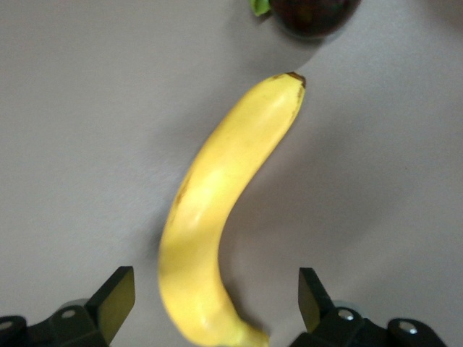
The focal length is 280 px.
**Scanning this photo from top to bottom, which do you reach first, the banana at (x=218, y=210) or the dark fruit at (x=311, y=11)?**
the dark fruit

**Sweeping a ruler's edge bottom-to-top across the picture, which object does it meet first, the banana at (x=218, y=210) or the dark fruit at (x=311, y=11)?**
the banana

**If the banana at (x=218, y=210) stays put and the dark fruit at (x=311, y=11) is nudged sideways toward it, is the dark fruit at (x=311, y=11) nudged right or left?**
left

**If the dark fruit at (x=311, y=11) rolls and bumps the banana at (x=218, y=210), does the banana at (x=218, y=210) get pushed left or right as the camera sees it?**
left

